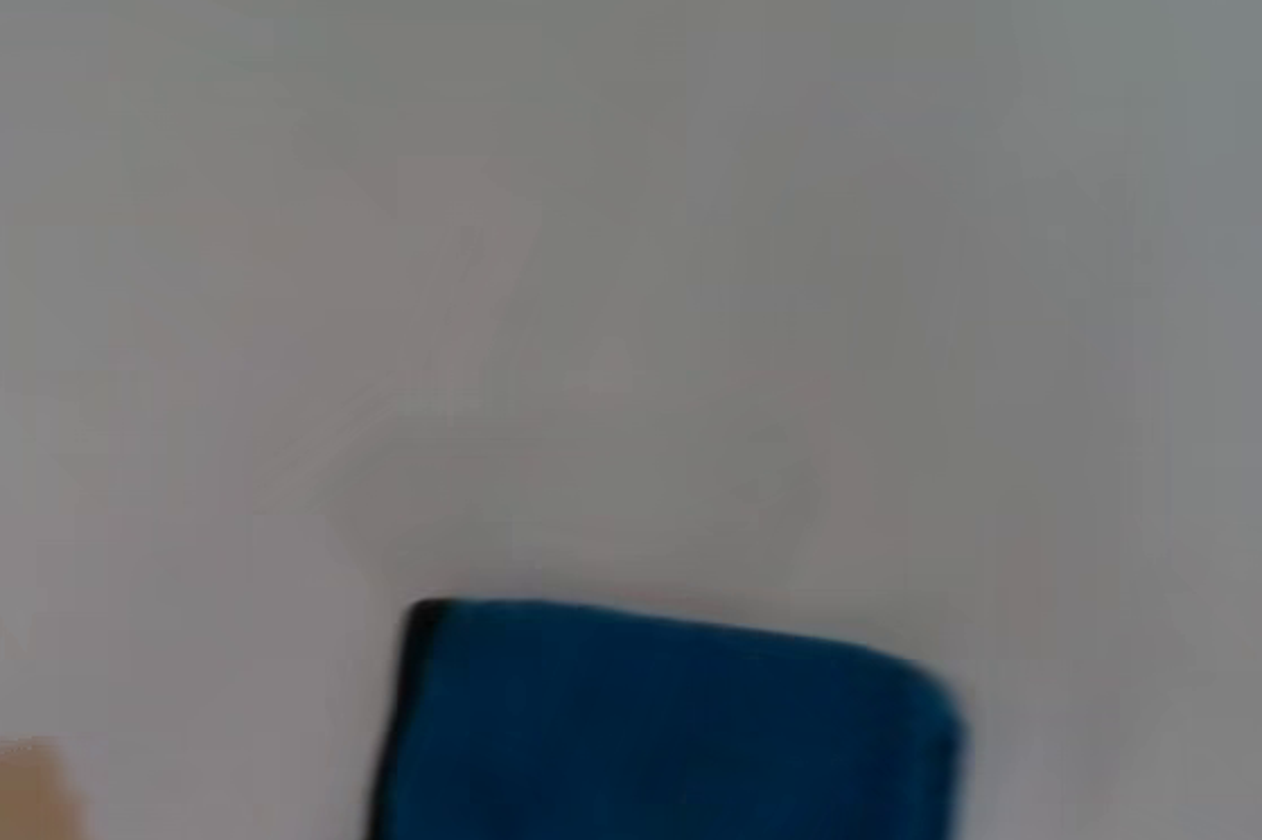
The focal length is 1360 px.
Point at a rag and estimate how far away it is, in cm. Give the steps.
Pixel: (653, 805)
Edge pixels: (373, 810), (953, 810)
Apparent span = 953 − 373 = 580 px
Real span ≈ 11.9 cm
Distance from the camera = focal length × real span / apparent span = 1360 × 11.9 / 580 = 27.9 cm
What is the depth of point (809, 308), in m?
0.328
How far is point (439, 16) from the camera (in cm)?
39.5
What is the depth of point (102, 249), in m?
0.375
